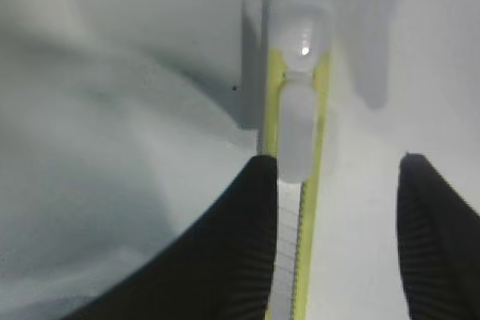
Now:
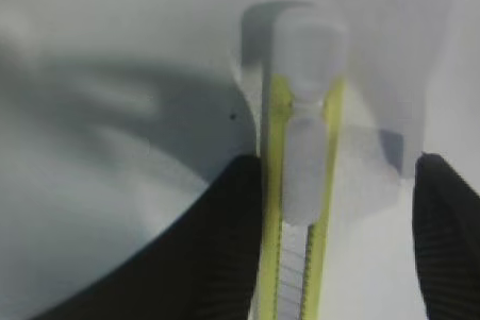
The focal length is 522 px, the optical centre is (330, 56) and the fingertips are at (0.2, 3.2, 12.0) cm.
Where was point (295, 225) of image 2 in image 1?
[290, 184]
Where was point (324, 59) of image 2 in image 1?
[313, 36]
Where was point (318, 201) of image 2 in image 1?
[309, 160]
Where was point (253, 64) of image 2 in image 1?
[252, 41]
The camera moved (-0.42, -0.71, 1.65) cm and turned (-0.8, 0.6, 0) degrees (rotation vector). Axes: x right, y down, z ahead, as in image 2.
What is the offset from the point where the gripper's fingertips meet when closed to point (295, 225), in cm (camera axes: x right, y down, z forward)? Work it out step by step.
Match in image 1: (290, 184)
Lens distortion: small
With the camera's turn undone = (290, 184) rotated by (0.8, -0.6, 0) degrees = (285, 176)
Disparity in y = 176 − 225 = -49 px
Pixels from centre = 176 − 56 = 120 px
Depth = (focal length × move down − pixels from centre × move ahead) ÷ disparity = (522 × (-0.71) − 120 × 1.65) ÷ (-49) = (-370.62 − 198) ÷ (-49) = -568.62 ÷ (-49) = 11.6 cm
Right of the camera = (x − centre x) × depth ÷ focal length = (295 − 330) × 11.6 ÷ 522 = -0.8 cm
Down from the camera = (y − centre y) × depth ÷ focal length = (225 − 56) × 11.6 ÷ 522 = 3.8 cm
From the fingertips = (right, down, depth) − fingertips = (-0.8, 3.8, 11.6) − (0.2, 3.2, 12.0) = (-1.0, 0.6, -0.4) cm
Between the fingers? yes
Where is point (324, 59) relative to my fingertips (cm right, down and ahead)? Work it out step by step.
Match in image 1: (313, 36)
Lens distortion: small
With the camera's turn undone = (313, 36) rotated by (0.8, -0.6, 0) degrees = (308, 29)
Disparity in y = 29 − 59 = -30 px
Pixels from centre = 29 − 56 = -27 px
Depth = (focal length × move down − pixels from centre × move ahead) ÷ disparity = (522 × (-0.71) − (-27) × 1.65) ÷ (-30) = (-370.62 − (-44.55)) ÷ (-30) = -326.07 ÷ (-30) = 10.9 cm
Right of the camera = (x − centre x) × depth ÷ focal length = (324 − 330) × 10.9 ÷ 522 = -0.1 cm
Down from the camera = (y − centre y) × depth ÷ focal length = (59 − 56) × 10.9 ÷ 522 = 0.1 cm
From the fingertips = (right, down, depth) − fingertips = (-0.1, 0.1, 10.9) − (0.2, 3.2, 12.0) = (-0.3, -3.1, -1.1) cm
Between the fingers? no
